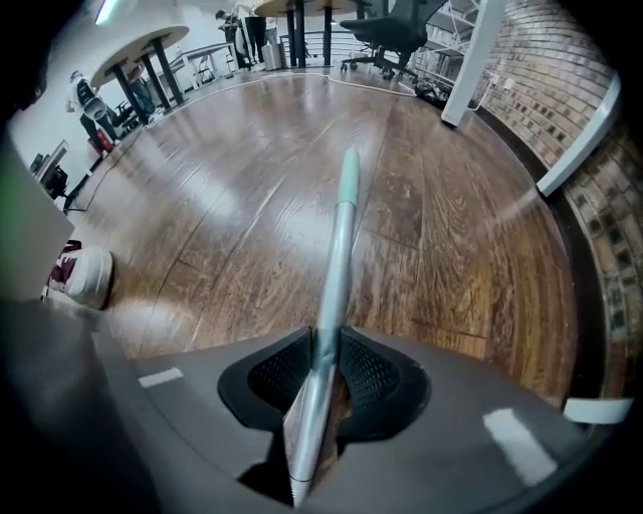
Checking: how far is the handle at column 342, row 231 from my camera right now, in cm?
approx. 13.5 cm

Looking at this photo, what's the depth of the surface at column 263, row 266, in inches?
approx. 5.0 in

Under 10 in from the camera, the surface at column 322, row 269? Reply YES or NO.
YES

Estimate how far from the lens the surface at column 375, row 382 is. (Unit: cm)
approx. 6.3 cm

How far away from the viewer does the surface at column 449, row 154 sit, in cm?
approx. 21.4 cm

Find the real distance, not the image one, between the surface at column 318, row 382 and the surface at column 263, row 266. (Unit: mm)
approx. 110 mm

